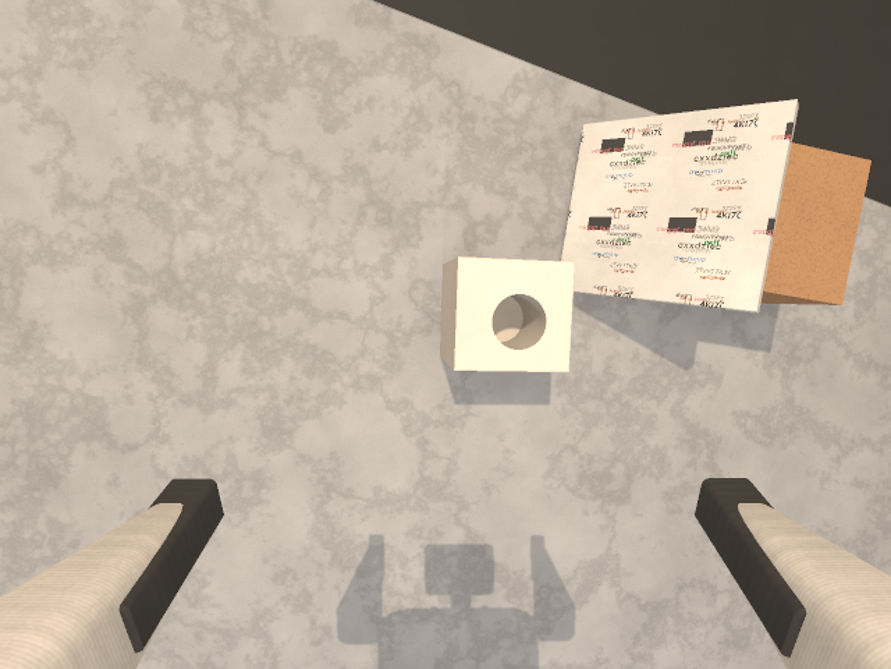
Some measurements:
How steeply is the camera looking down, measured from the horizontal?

81 deg

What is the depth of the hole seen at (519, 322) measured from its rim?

4.9 cm

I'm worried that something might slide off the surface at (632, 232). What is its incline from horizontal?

46 deg

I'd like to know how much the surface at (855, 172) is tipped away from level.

0 deg

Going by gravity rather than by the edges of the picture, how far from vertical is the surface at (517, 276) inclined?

90 deg

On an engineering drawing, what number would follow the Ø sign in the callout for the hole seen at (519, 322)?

3.4 cm

